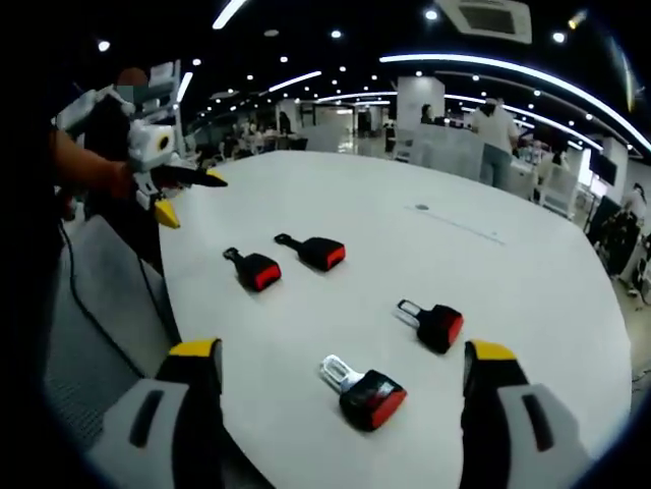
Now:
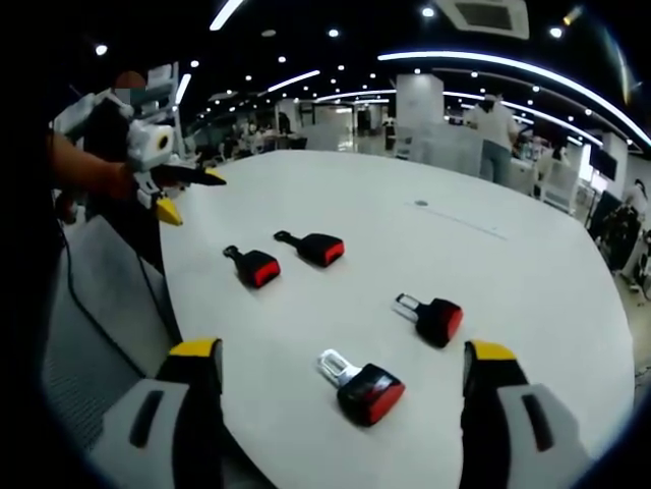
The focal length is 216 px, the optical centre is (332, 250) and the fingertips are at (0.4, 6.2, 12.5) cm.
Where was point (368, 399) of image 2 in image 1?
[370, 405]
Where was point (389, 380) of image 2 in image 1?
[391, 386]
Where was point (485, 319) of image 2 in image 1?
[485, 325]
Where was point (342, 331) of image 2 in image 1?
[343, 335]
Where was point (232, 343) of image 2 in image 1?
[231, 347]
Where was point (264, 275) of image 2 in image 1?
[265, 279]
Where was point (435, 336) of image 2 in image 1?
[437, 342]
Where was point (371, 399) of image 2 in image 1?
[374, 405]
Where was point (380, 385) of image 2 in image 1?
[383, 391]
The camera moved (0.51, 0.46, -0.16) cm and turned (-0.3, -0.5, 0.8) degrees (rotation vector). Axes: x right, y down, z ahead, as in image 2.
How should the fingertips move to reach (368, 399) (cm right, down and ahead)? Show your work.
Match in image 1: (370, 405)
Lens distortion: too large to triangulate
Depth ~ 14.5 cm
Right of the camera ~ 2.9 cm
Down from the camera ~ 12.2 cm
From the fingertips = (right, down, depth) - fingertips = (2.9, 12.2, 14.5) - (0.4, 6.2, 12.5) = (2.5, 6.0, 2.0) cm
Between the fingers? no
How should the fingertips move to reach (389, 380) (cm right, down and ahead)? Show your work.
Match in image 1: (391, 386)
Lens distortion: too large to triangulate
Depth ~ 15.8 cm
Right of the camera ~ 4.9 cm
Down from the camera ~ 11.3 cm
From the fingertips = (right, down, depth) - fingertips = (4.9, 11.3, 15.8) - (0.4, 6.2, 12.5) = (4.5, 5.1, 3.3) cm
Between the fingers? no
